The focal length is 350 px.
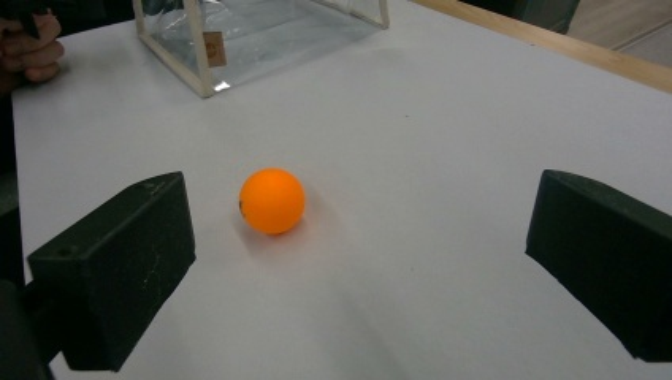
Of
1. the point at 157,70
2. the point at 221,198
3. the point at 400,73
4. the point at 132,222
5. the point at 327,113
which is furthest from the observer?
the point at 157,70

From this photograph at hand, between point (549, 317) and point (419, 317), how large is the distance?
6.6 cm

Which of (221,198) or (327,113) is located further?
(327,113)

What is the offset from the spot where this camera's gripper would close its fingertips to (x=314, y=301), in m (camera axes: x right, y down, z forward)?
(-0.020, 0.055, 0.075)

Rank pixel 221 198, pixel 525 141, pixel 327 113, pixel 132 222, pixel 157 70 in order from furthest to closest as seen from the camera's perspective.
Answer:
pixel 157 70 > pixel 327 113 > pixel 525 141 > pixel 221 198 > pixel 132 222

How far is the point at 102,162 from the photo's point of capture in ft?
0.91

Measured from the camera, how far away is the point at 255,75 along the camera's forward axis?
36.8 centimetres

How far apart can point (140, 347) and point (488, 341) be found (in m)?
0.18

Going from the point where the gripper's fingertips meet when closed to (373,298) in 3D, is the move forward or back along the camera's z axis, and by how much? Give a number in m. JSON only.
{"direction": "forward", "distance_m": 0.075}

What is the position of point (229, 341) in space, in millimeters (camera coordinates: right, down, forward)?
(-54, 78, 175)

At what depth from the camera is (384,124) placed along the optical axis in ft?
0.97

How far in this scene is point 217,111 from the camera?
322mm

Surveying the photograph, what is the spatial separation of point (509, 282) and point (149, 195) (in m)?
0.18

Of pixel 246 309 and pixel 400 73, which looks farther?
pixel 400 73

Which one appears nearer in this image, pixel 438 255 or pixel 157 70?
pixel 438 255

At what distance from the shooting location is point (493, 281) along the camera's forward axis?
190 millimetres

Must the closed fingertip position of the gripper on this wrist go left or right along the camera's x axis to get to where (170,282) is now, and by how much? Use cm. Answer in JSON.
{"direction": "left", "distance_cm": 4.6}

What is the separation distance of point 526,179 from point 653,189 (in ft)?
0.26

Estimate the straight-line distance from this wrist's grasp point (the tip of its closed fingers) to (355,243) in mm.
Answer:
104

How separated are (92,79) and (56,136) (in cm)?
10.5

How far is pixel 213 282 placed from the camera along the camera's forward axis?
0.652ft

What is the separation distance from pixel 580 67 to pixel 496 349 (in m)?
0.32

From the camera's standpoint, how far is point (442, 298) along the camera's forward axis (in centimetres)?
18.5

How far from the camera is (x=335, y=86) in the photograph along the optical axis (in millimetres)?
343

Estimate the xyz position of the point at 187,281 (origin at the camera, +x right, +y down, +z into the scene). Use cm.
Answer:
(-8.6, 5.3, 20.0)

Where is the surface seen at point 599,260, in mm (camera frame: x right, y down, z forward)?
(56, 15, 73)

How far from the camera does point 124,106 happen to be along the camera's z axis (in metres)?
0.34
